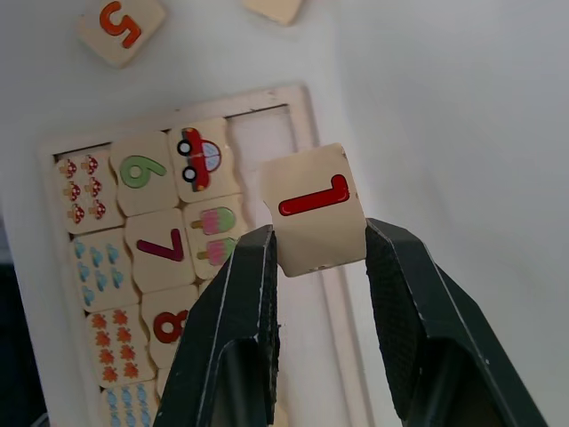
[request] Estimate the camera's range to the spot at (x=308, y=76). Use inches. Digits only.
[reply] 6.1
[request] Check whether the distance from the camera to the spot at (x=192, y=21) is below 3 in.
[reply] No.
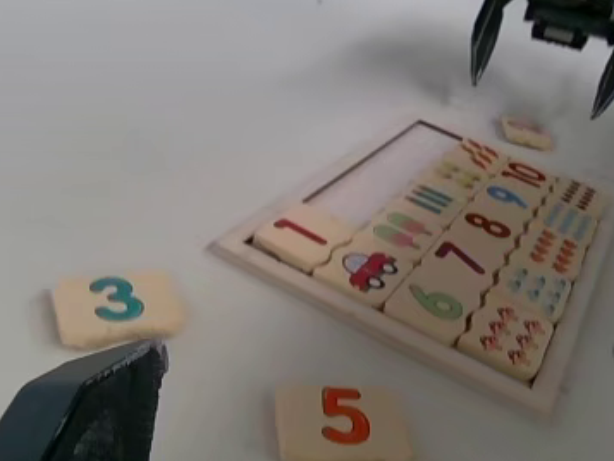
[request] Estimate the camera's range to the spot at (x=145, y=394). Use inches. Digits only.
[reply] 3.6
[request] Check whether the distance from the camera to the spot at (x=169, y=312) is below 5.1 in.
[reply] No.
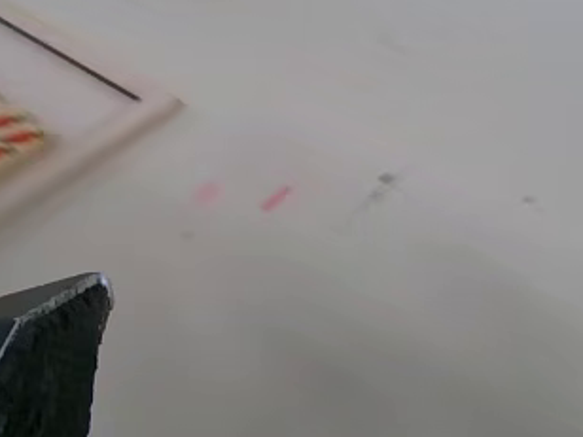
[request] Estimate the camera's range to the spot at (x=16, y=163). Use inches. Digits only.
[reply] 8.2
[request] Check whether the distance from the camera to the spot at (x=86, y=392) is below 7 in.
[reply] Yes.
